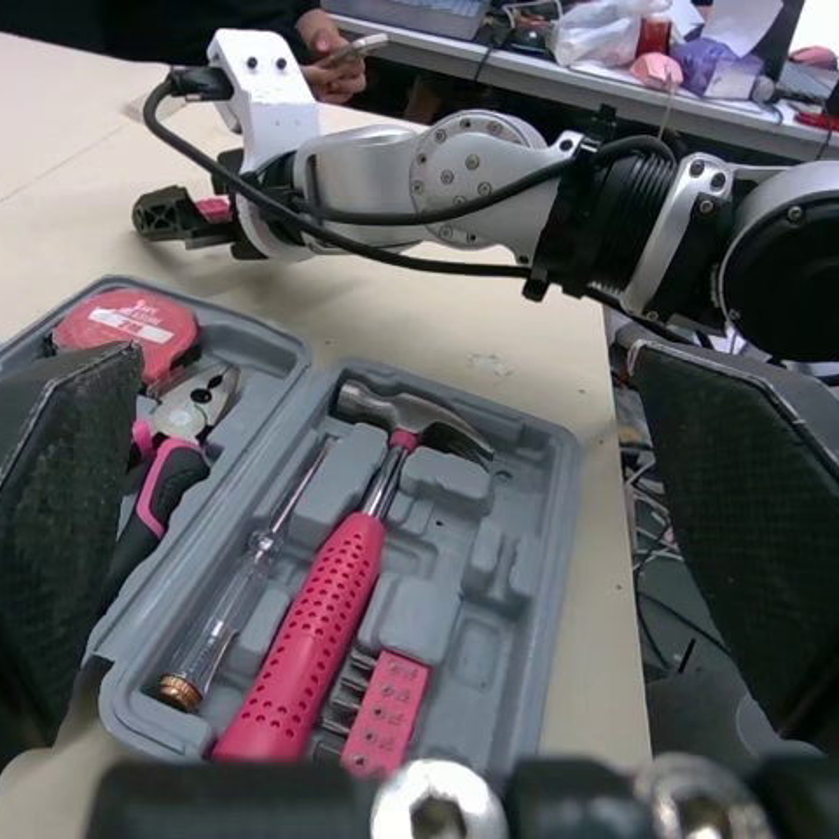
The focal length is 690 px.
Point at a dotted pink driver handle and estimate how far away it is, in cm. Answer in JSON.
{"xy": [270, 729], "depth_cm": 18.5}
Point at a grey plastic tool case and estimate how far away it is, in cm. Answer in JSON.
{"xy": [467, 595], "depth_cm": 24.4}
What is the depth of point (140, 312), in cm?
32.8
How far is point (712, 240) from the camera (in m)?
0.258
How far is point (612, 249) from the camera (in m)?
0.278
